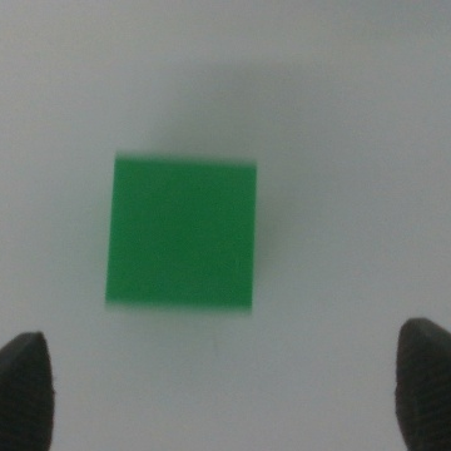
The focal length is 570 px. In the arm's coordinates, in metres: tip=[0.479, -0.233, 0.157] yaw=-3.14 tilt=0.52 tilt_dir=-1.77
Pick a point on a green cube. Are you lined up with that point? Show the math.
Green cube: at (182, 199)
Going straight down, the gripper lands at: (192, 342)
Error right in the picture: about -0.005 m
Error up in the picture: about 0.051 m
Picture right, in the arm's axes = (cos(yaw), sin(yaw)) = (cos(-3.14), sin(-3.14)) = (-1.000, -0.002)
Picture up, in the arm's axes = (-sin(yaw), cos(yaw)) = (0.002, -1.000)
Move = error right * picture right + error up * picture up = -0.005 * (-1.000, -0.002) + 0.051 * (0.002, -1.000) = (0.005, -0.051) m
Goal = tip + move = (0.479, -0.233) + (0.005, -0.051) = (0.484, -0.284) m
Distance to move = sqrt(0.005^2 + (-0.051)^2) = 0.051 m
Lined up (within 0.02 m)? 0.051 >= 0.02, so no
